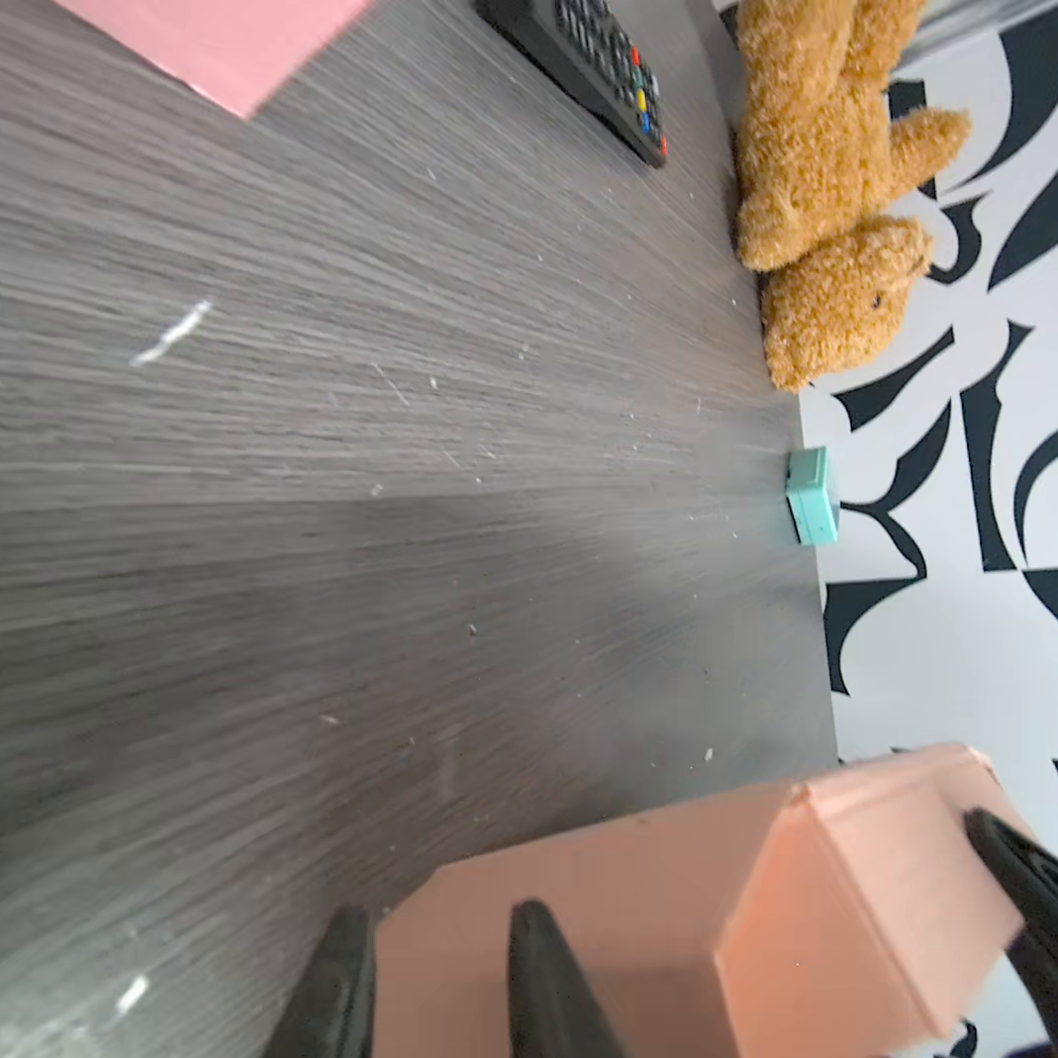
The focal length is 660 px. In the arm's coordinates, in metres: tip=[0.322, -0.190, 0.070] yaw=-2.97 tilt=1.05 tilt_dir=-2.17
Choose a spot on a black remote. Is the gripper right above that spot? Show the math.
Black remote: at (594, 43)
Going straight down, the gripper lands at: (202, 887)
Error right in the image ≈ 0.135 m
Error up in the image ≈ 0.280 m
Image right, in the arm's axes = (cos(yaw), sin(yaw)) = (cos(-2.97), sin(-2.97)) = (-0.985, -0.171)
Image up, in the arm's axes = (-sin(yaw), cos(yaw)) = (0.171, -0.985)
Move = error right · image right + error up · image up = 0.135 · (-0.985, -0.171) + 0.280 · (0.171, -0.985) = (-0.085, -0.299) m
Goal = tip + move = (0.322, -0.190) + (-0.085, -0.299) = (0.237, -0.489) m
Distance to move = √((-0.085)² + (-0.299)²) = 0.311 m
Lined up (within 0.02 m)? 0.311 ≥ 0.02, so no
